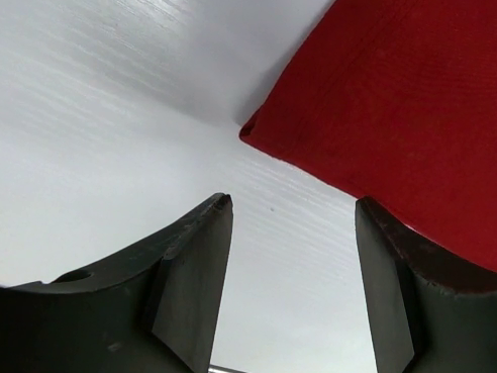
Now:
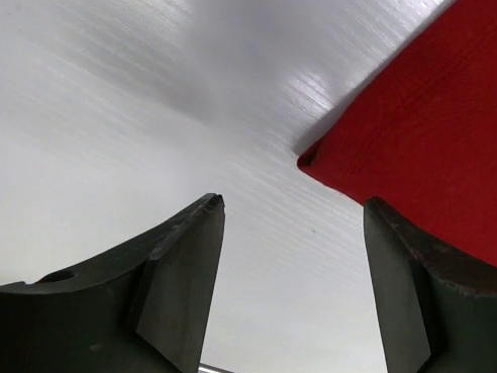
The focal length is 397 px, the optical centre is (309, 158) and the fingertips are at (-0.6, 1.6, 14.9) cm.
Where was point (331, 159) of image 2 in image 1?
[273, 126]
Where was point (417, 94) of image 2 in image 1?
[359, 49]
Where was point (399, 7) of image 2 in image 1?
out of view
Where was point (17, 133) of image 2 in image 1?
out of view
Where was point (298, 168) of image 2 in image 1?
[240, 139]
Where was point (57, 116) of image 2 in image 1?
out of view
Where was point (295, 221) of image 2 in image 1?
[251, 200]
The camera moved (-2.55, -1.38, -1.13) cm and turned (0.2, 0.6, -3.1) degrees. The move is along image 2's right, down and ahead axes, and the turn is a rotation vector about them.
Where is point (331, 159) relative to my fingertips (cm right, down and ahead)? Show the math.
Match in image 1: (273, 126)
Lens distortion: small
Corrected for the turn = (273, 126) rotated by (-0.2, -0.6, 3.1) degrees = (271, 125)
Parallax in x = 271 - 331 = -60 px
Pixels from centre = 271 - 309 = -38 px
Depth = (focal length * move right - pixels from centre * move ahead) / parallax = (397 * (-2.55) - (-38) * (-1.13)) / (-60) = (-1012.35 - 42.94) / (-60) = -1055.29 / (-60) = 17.6 cm
Right of the camera = (x - centre x) * depth / focal length = (331 - 309) * 17.6 / 397 = 1.0 cm
Down from the camera = (y - centre y) * depth / focal length = (159 - 158) * 17.6 / 397 = 0.0 cm
Offset = (right, down, depth) - fingertips = (1.0, 0.0, 17.6) - (-0.6, 1.6, 14.9) = (1.6, -1.6, 2.7) cm
Would the fingertips close on that exact spot? no
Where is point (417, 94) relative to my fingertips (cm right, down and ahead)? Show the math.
Match in image 1: (359, 49)
Lens distortion: small
Corrected for the turn = (359, 49) rotated by (-0.2, -0.6, 3.1) degrees = (361, 53)
Parallax in x = 361 - 417 = -56 px
Pixels from centre = 361 - 309 = 52 px
Depth = (focal length * move right - pixels from centre * move ahead) / parallax = (397 * (-2.55) - 52 * (-1.13)) / (-56) = (-1012.35 - (-58.76)) / (-56) = -953.59 / (-56) = 17.0 cm
Right of the camera = (x - centre x) * depth / focal length = (417 - 309) * 17.0 / 397 = 4.6 cm
Down from the camera = (y - centre y) * depth / focal length = (94 - 158) * 17.0 / 397 = -2.7 cm
Offset = (right, down, depth) - fingertips = (4.6, -2.7, 17.0) - (-0.6, 1.6, 14.9) = (5.2, -4.3, 2.1) cm
Would the fingertips close on that exact spot? no
